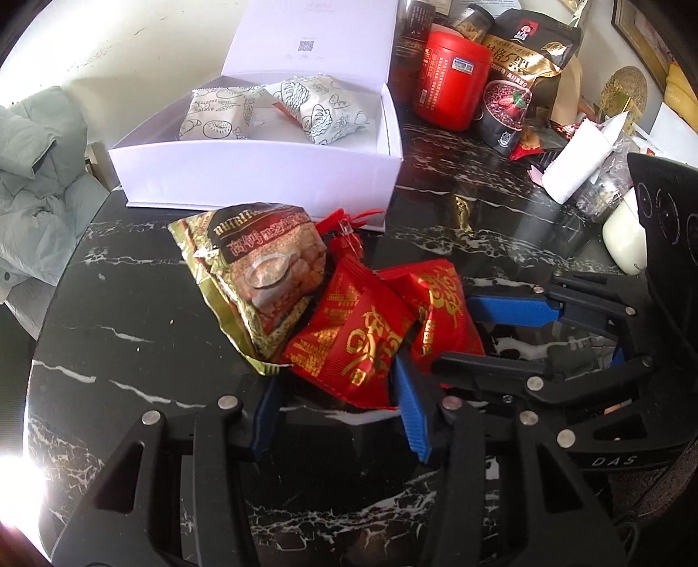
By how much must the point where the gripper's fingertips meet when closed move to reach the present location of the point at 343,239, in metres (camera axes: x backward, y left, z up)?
(-0.013, -0.002, 0.056)

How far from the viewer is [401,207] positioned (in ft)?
0.682

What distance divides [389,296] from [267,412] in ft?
0.235

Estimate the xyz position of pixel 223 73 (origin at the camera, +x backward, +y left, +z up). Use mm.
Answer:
(-259, 161, 283)

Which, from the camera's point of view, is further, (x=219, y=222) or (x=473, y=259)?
(x=473, y=259)

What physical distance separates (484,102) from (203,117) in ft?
1.321

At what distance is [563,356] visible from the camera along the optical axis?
14.3 cm

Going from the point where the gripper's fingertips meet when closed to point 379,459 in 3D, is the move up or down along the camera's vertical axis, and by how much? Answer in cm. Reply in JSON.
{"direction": "down", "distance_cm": 5.0}

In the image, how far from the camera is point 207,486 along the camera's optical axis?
0.042 meters

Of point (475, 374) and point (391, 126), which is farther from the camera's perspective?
point (391, 126)

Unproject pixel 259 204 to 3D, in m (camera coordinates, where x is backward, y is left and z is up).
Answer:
(-0.117, 0.037, 0.035)

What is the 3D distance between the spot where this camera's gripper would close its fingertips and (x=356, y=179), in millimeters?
99

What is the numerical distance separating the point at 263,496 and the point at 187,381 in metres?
0.068

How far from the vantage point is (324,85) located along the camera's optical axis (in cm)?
22.8

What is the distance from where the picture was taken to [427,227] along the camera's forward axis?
198 mm

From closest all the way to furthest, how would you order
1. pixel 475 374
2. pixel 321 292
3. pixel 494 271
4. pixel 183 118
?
pixel 475 374
pixel 321 292
pixel 494 271
pixel 183 118

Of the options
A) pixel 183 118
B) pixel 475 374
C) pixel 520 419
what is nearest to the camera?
pixel 520 419

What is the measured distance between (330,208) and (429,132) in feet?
0.827

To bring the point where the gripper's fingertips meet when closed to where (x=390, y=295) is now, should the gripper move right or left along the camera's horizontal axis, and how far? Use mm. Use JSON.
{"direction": "right", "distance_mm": 23}

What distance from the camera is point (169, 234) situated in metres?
0.166

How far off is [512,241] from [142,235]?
31.2 centimetres

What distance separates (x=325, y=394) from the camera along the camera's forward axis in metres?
0.121

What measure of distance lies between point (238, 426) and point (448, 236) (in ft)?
0.621

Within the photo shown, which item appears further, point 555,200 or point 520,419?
point 555,200

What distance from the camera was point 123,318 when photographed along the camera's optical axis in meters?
0.125

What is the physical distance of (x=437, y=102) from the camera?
12.26 inches

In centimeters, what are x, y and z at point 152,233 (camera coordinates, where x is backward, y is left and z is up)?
(-16.5, 14.2, 3.5)
